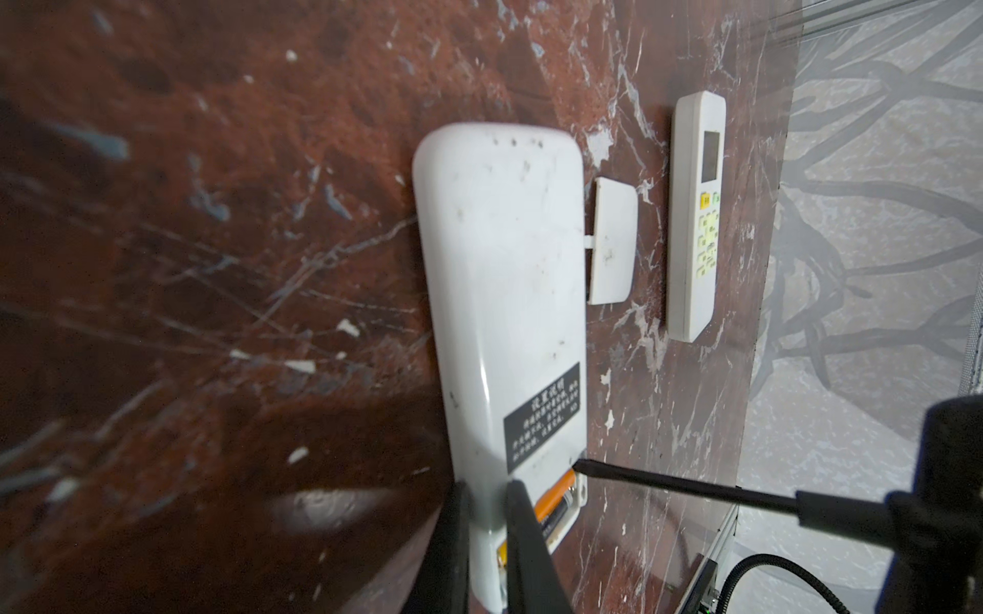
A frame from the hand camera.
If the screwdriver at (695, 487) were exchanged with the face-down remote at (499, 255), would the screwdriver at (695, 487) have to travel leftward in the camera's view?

Yes.

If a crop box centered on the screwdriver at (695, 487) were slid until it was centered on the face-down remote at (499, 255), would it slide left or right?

Left.

